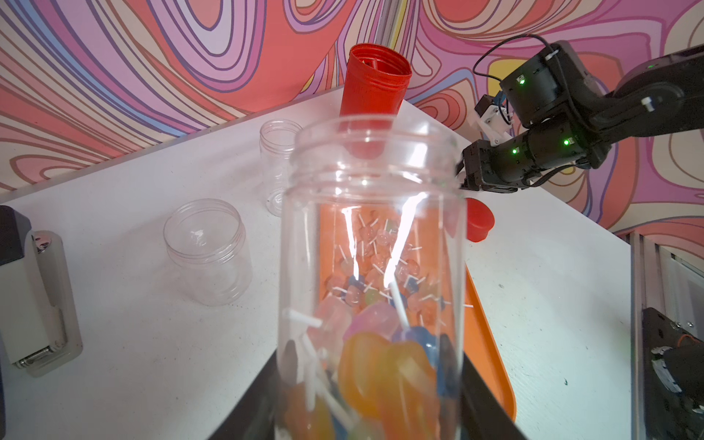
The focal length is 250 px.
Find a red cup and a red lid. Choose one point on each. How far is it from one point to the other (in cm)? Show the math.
Red cup: at (377, 80), depth ≈ 37.8 cm
Red lid: at (480, 216), depth ≈ 41.0 cm
Difference in the image plane ≈ 26.2 cm
Depth difference = 41.0 − 37.8 = 3.2 cm
Straight-line distance = √(difference in the image plane² + depth difference²) = √(26.2² + 3.2²) = 26.4 cm
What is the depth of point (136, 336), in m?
0.24
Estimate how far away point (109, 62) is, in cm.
32.7
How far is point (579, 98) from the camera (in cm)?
25.5
